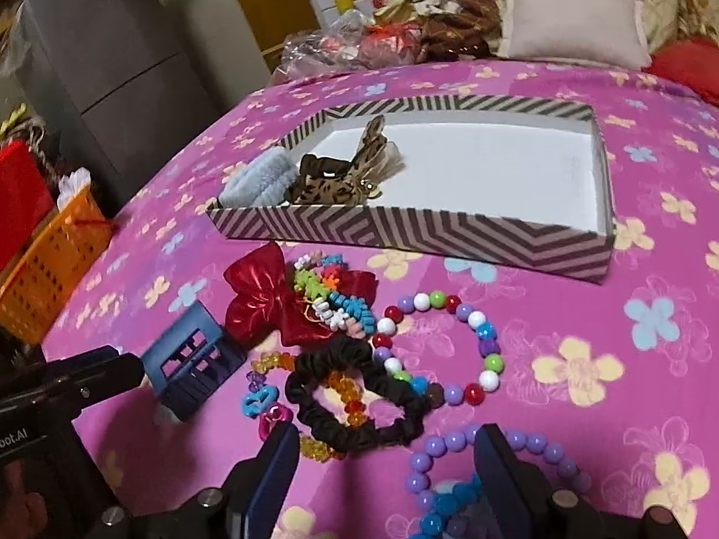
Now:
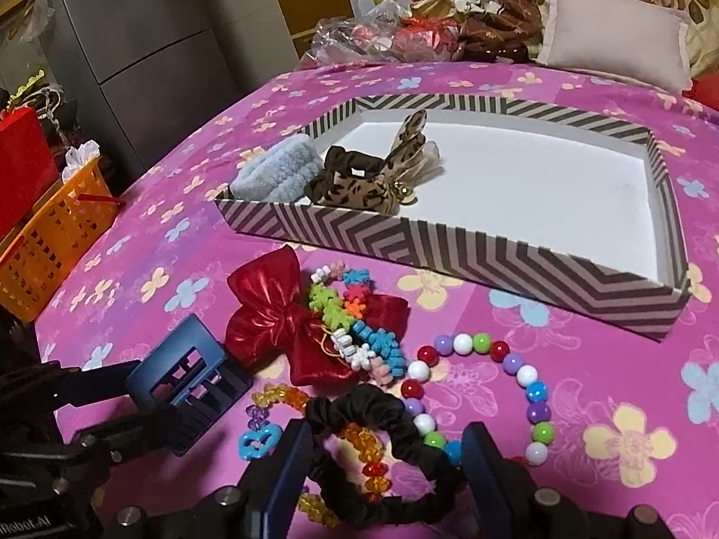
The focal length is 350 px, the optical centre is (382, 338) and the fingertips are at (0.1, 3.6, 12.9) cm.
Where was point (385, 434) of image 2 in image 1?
[358, 372]
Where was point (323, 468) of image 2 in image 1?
[313, 412]
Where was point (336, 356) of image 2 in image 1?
[317, 322]
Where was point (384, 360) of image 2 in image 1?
[357, 319]
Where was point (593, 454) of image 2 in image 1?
[542, 379]
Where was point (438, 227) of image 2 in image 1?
[393, 210]
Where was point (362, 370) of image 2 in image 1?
[339, 330]
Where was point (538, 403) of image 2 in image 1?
[487, 340]
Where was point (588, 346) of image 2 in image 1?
[533, 293]
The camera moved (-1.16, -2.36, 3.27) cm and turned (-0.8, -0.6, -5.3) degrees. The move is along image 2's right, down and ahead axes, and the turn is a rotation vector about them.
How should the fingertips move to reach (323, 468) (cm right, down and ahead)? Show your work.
Match in image 1: (313, 412)
Lens distortion: too large to triangulate
Estimated depth ~ 13.5 cm
Right of the camera ~ -2.4 cm
Down from the camera ~ 5.3 cm
Offset = (right, down, depth) - fingertips = (-2.4, 5.3, 13.5) - (0.1, 3.6, 12.9) = (-2.5, 1.7, 0.6) cm
Between the fingers? maybe
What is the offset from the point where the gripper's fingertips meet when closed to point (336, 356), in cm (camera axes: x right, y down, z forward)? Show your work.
Match in image 1: (317, 322)
Lens distortion: small
Without the rotation = (317, 322) rotated by (0.8, 0.6, 5.3) degrees = (323, 311)
Parallax in y = 311 - 356 = -45 px
Pixels from centre = 311 - 338 = -27 px
Depth = (focal length * move down - pixels from centre * move ahead) / parallax = (350 * (-2.36) - (-27) * 3.27) / (-45) = (-826 - (-88.29)) / (-45) = -737.71 / (-45) = 16.4 cm
Right of the camera = (x - centre x) * depth / focal length = (336 - 382) * 16.4 / 350 = -2.2 cm
Down from the camera = (y - centre y) * depth / focal length = (356 - 338) * 16.4 / 350 = 0.8 cm
Offset = (right, down, depth) - fingertips = (-2.2, 0.8, 16.4) - (0.1, 3.6, 12.9) = (-2.3, -2.8, 3.5) cm
Between the fingers? no
